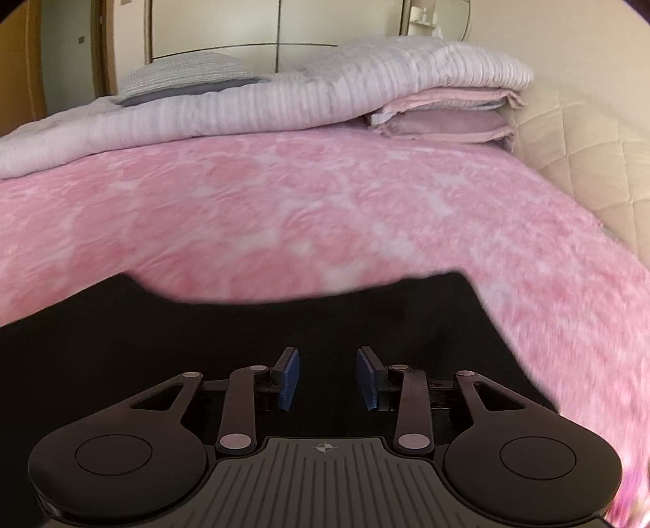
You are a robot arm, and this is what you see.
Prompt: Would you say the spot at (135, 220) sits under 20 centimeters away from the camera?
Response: No.

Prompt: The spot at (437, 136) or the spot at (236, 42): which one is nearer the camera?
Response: The spot at (437, 136).

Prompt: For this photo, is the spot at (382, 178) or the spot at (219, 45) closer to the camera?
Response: The spot at (382, 178).

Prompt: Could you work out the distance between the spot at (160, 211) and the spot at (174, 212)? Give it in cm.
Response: 2.7 centimeters.

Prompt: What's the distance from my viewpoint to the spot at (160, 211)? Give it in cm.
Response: 39.0 centimeters.

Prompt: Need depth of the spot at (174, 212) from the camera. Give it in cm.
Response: 38.9 centimeters.

